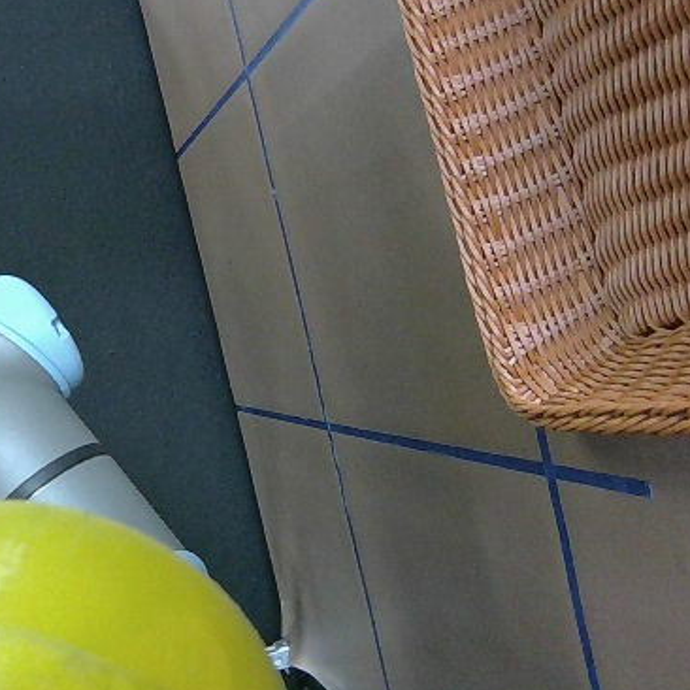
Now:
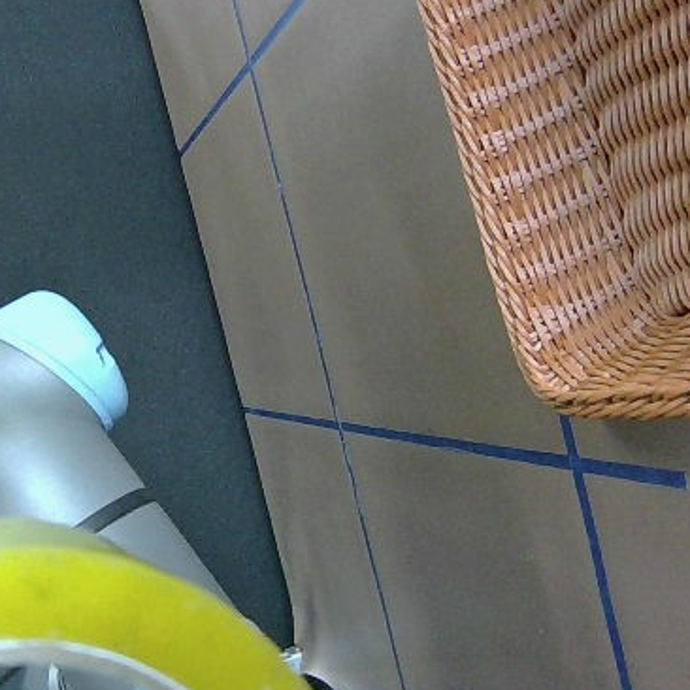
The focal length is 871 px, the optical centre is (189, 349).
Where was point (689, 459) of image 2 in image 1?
[652, 469]
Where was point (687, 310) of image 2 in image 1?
[650, 330]
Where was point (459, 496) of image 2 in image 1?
[440, 499]
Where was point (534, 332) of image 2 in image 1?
[509, 347]
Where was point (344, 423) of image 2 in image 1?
[332, 424]
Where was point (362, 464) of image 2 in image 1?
[349, 465]
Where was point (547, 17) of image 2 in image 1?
[527, 50]
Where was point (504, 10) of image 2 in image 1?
[486, 41]
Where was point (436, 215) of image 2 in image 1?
[422, 229]
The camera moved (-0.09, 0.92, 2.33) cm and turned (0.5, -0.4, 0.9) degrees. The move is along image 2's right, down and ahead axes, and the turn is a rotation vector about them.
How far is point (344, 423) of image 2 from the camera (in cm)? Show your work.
Same point in image 1: (332, 424)
Lens distortion: small
Corrected for the turn = (332, 424) rotated by (-0.5, 0.4, -0.9) degrees = (340, 429)
Disparity in y = 429 - 423 = 6 px, too small to triangulate
Estimated depth ~ 93.1 cm
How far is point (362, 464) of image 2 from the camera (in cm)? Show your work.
Same point in image 1: (349, 465)
Lens distortion: small
Corrected for the turn = (349, 465) rotated by (-0.5, 0.4, -0.9) degrees = (357, 470)
Disparity in y = 470 - 464 = 6 px, too small to triangulate
Estimated depth ~ 90.4 cm
